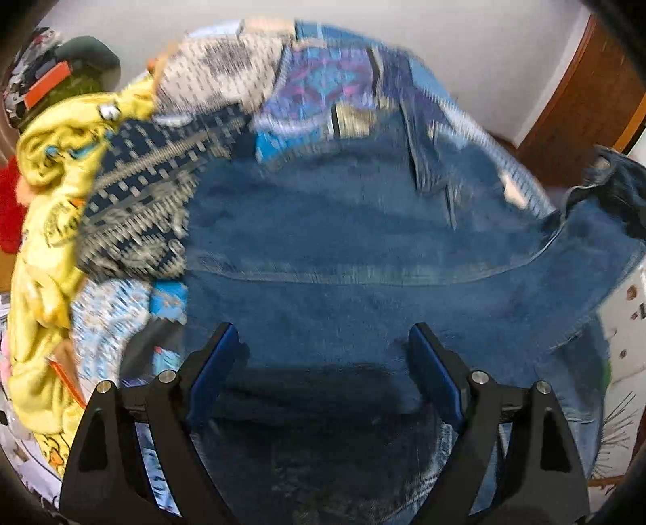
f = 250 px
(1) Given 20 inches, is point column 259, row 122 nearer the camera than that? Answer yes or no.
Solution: Yes
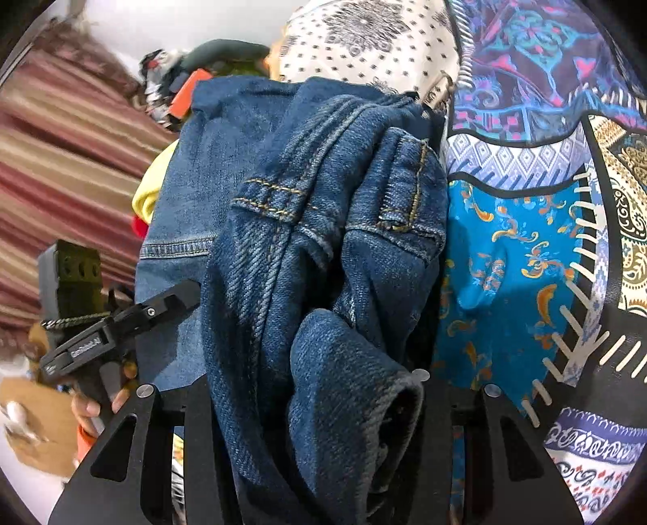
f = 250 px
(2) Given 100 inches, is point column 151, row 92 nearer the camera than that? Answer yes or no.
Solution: Yes
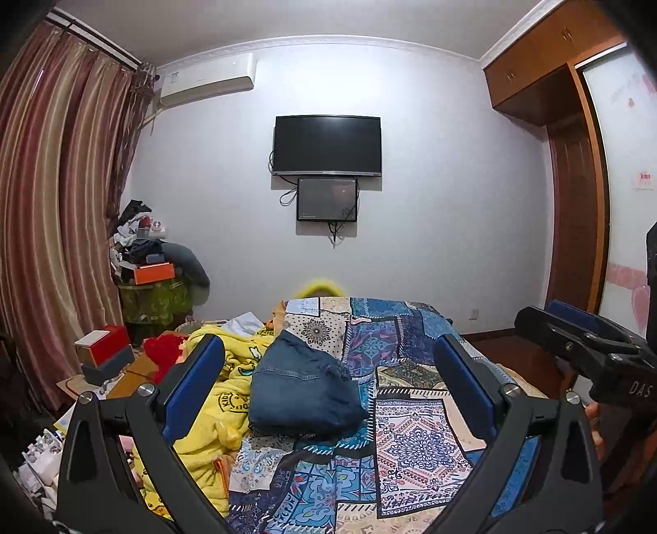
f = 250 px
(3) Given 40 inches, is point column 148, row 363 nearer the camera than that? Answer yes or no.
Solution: Yes
